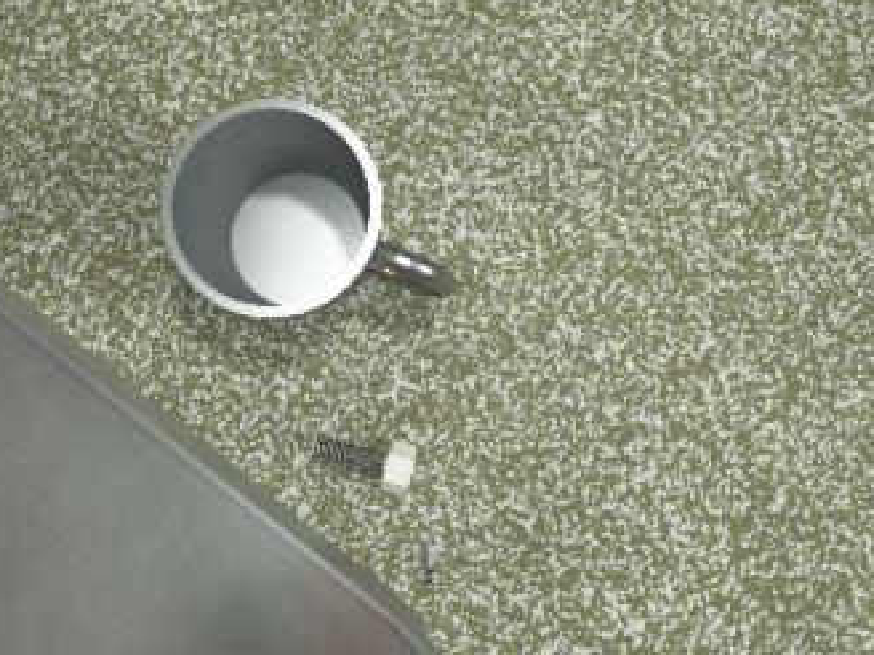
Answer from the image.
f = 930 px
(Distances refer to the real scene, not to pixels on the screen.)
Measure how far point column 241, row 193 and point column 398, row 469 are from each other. 13.6 centimeters
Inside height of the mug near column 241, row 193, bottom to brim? 9.1 centimeters
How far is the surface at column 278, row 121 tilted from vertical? 2°
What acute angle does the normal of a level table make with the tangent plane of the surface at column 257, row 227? 90°
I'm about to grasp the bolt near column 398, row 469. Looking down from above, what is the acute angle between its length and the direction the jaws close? 16°
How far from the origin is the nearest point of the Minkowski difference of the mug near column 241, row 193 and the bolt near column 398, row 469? 5.0 centimeters
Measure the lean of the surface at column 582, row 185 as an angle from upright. 90°
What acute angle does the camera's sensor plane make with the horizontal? 3°
